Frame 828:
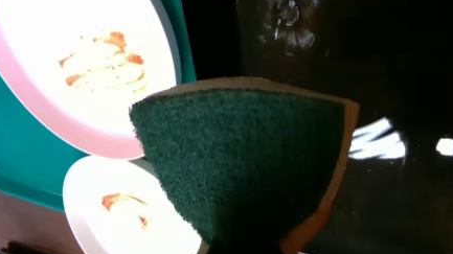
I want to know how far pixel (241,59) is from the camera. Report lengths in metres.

0.205m.

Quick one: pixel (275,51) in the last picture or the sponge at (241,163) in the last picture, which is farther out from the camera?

Pixel (275,51) in the last picture.

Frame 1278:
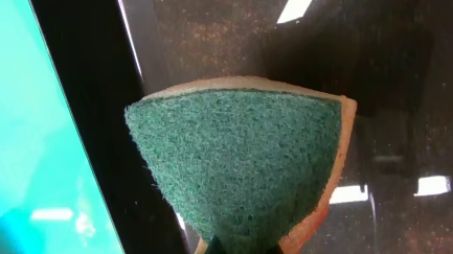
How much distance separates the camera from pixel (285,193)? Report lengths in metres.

0.078m.

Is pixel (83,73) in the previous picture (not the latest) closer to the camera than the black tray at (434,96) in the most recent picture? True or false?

False.

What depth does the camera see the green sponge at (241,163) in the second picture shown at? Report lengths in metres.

0.078m.

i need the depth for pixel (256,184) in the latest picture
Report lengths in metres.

0.078m.

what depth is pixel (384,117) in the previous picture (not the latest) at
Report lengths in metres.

0.184m.

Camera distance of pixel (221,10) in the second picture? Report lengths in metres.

0.141m.

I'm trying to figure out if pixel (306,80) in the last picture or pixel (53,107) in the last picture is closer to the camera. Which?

Pixel (306,80) in the last picture.

